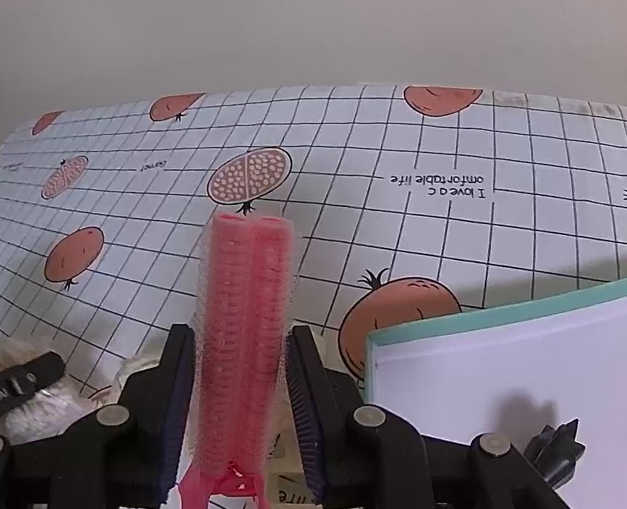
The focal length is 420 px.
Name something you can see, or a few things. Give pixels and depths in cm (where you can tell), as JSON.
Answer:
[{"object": "black clip", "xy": [554, 445]}, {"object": "teal box", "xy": [554, 346], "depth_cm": 19.3}, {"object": "pink hair roller clip", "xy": [242, 331], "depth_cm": 10.8}]

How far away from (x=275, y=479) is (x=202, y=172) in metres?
0.259

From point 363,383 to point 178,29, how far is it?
44.5 cm

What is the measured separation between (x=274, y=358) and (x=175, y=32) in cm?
46.9

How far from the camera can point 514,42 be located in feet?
1.035

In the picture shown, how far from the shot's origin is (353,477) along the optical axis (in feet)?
0.233

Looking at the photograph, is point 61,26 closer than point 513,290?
No

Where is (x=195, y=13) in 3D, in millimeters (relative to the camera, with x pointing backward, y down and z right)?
(-410, -276, -125)

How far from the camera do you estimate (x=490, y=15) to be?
307 millimetres

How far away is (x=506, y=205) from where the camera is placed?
0.253m

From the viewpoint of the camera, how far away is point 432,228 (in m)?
0.259

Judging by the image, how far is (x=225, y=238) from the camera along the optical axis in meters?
0.104

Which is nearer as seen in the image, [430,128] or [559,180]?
[559,180]

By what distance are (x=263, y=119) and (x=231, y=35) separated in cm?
13.8

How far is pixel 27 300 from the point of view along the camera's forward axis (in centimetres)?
31.9

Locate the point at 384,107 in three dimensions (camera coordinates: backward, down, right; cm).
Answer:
(-33.4, -12.0, 6.2)

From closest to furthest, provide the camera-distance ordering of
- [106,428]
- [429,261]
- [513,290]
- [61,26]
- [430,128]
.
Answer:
[106,428]
[513,290]
[429,261]
[430,128]
[61,26]

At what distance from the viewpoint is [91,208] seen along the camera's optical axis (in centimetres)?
37.1
